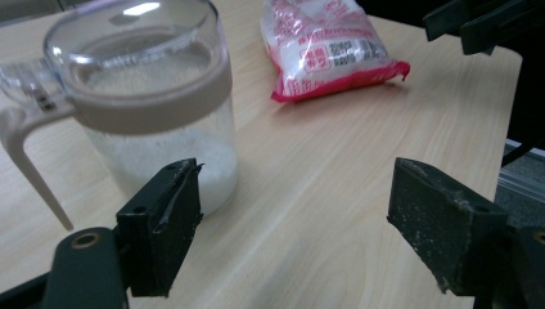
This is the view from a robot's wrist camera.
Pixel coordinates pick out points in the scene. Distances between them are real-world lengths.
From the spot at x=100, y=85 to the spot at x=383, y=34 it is 40 cm.
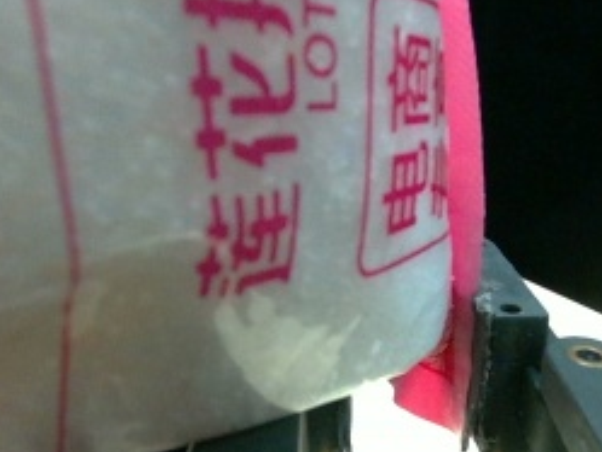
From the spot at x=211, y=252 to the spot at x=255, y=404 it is 2 cm.
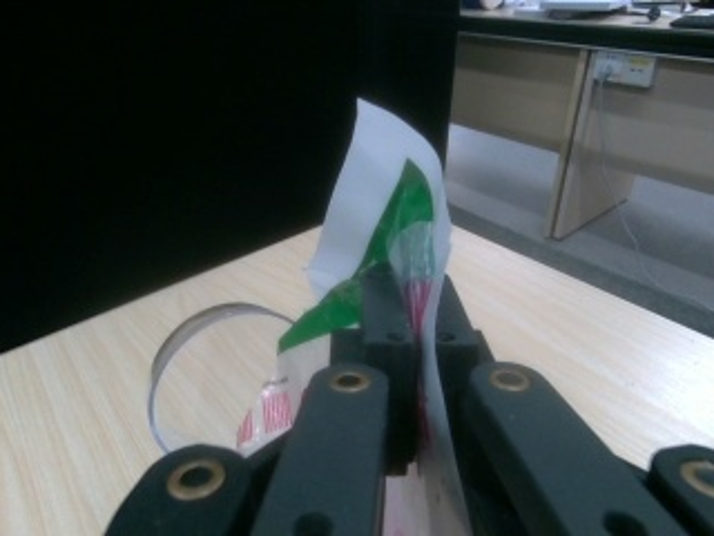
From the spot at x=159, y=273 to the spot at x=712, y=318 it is 144 cm.
